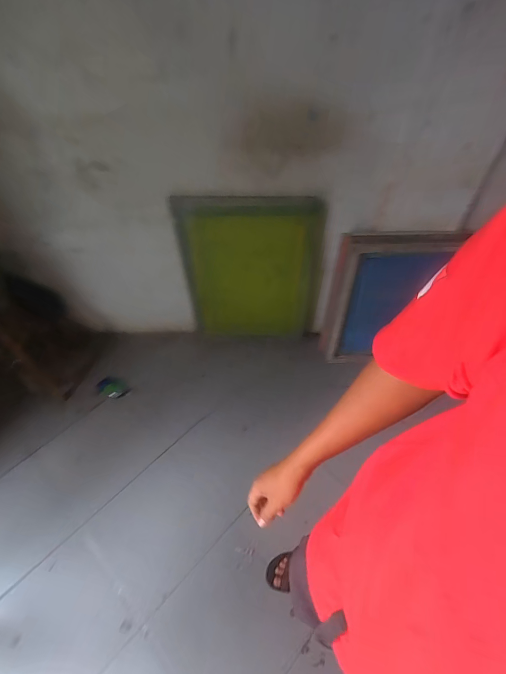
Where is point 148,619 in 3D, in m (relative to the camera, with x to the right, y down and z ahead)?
(-0.329, 0.889, 1.055)

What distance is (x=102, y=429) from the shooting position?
1.420 m

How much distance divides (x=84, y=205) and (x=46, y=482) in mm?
1086

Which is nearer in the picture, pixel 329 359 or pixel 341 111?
pixel 341 111

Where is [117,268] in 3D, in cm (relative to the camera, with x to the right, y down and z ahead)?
(-57.4, -28.9, 142.3)

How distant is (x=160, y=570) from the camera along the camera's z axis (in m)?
1.152

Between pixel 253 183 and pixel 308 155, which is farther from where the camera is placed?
pixel 253 183

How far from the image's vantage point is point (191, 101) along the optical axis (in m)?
1.029

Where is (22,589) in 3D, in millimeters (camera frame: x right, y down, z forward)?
(-772, 847, 1126)

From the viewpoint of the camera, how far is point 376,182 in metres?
1.205

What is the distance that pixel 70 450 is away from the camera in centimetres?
139.0

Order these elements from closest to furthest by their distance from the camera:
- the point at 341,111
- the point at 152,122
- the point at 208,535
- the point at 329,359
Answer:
1. the point at 341,111
2. the point at 152,122
3. the point at 208,535
4. the point at 329,359

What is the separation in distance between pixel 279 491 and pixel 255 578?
0.838 meters

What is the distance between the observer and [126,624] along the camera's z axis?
104.8 centimetres

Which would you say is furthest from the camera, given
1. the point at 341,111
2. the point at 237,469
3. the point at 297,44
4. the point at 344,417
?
the point at 237,469

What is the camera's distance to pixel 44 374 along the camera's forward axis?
1.458 metres

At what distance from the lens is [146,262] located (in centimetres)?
139.5

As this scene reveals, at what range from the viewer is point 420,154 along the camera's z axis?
1.100m

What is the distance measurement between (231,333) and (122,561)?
1009mm

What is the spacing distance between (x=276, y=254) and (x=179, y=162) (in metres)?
0.489

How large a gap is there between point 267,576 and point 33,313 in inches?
54.57

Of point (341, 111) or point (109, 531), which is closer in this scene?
point (341, 111)

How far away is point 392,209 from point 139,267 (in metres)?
1.013
